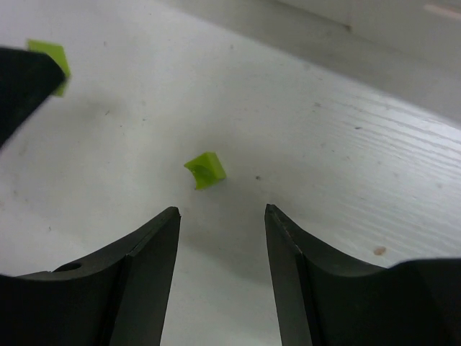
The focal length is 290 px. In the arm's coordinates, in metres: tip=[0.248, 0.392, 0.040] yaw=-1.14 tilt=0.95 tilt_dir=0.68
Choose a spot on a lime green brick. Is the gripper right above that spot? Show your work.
Lime green brick: pixel (207, 169)
Where the gripper would land: (231, 209)
Offset right in the picture ≈ -0.009 m
Offset up in the picture ≈ 0.023 m
Picture right, in the arm's axes = (cos(yaw), sin(yaw)) = (cos(-1.14), sin(-1.14)) = (0.418, -0.909)
Picture up, in the arm's axes = (-sin(yaw), cos(yaw)) = (0.909, 0.418)
Move = offset right × picture right + offset up × picture up = -0.009 × (0.418, -0.909) + 0.023 × (0.909, 0.418) = (0.017, 0.018) m
New position = tip + move = (0.248, 0.392) + (0.017, 0.018) = (0.265, 0.410) m
Distance to move = √(0.017² + 0.018²) = 0.025 m
Lined up (within 0.02 m)? 0.025 ≥ 0.02, so no
